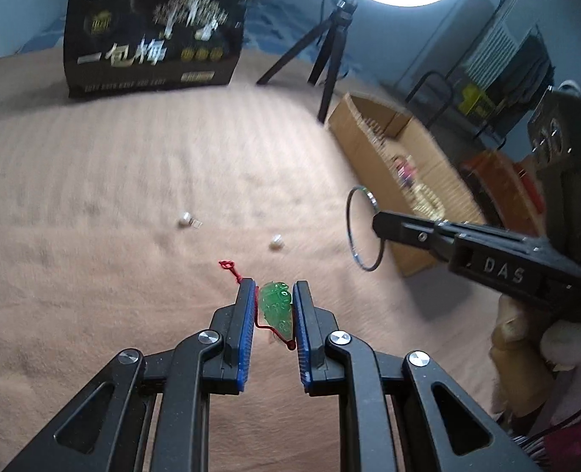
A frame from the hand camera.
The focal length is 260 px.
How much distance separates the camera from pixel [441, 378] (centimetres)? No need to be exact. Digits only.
6

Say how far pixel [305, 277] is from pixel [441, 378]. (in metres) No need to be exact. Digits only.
0.17

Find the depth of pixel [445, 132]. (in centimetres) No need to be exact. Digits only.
176

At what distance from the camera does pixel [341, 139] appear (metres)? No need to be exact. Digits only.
0.34

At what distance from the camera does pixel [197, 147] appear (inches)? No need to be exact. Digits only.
10

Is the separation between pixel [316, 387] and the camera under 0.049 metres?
no

